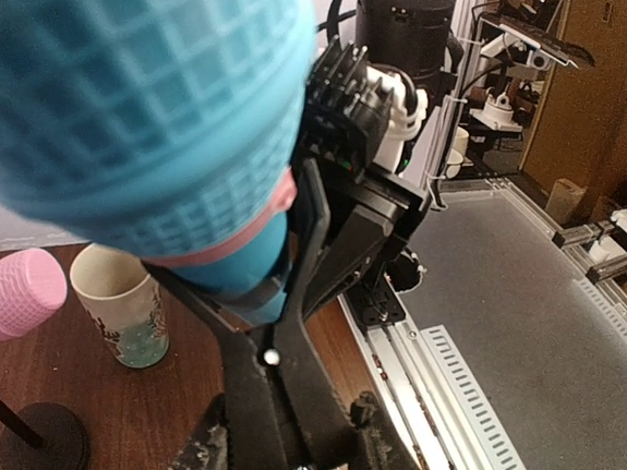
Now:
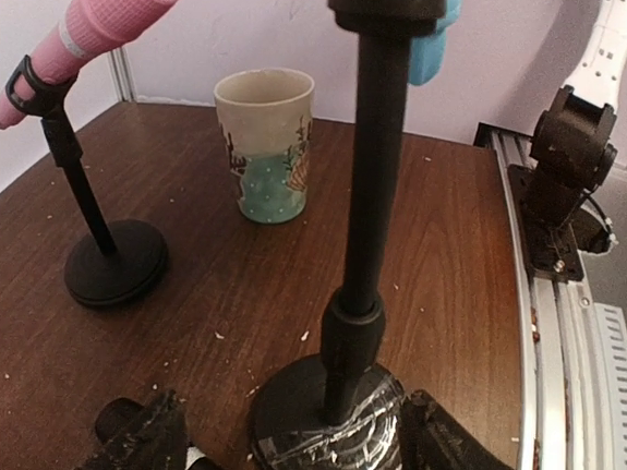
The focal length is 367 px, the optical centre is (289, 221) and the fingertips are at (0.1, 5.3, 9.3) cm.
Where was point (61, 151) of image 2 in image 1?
out of view
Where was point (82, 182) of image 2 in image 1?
out of view
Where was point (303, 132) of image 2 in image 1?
[156, 296]
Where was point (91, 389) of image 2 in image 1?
out of view
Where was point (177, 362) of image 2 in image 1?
out of view
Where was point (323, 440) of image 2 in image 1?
out of view
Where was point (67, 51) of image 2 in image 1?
out of view
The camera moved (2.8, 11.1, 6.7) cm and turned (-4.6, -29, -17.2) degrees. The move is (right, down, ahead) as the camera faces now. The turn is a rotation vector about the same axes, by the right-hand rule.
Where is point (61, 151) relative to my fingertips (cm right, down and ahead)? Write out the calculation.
In image 1: out of view, so can't triangulate
Depth by eye ~ 23.9 cm
Right of the camera ~ -17.3 cm
Down from the camera ~ -5.4 cm
Offset = (right, down, depth) - fingertips = (-17.3, -5.4, 23.9) - (0.1, 5.3, 9.3) = (-17.4, -10.7, 14.6) cm
Between the fingers? no
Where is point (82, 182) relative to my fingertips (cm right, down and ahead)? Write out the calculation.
In image 1: out of view, so can't triangulate
Depth by eye ~ 26.8 cm
Right of the camera ~ -17.0 cm
Down from the camera ~ -3.2 cm
Offset = (right, down, depth) - fingertips = (-17.0, -3.2, 26.8) - (0.1, 5.3, 9.3) = (-17.1, -8.5, 17.5) cm
Between the fingers? no
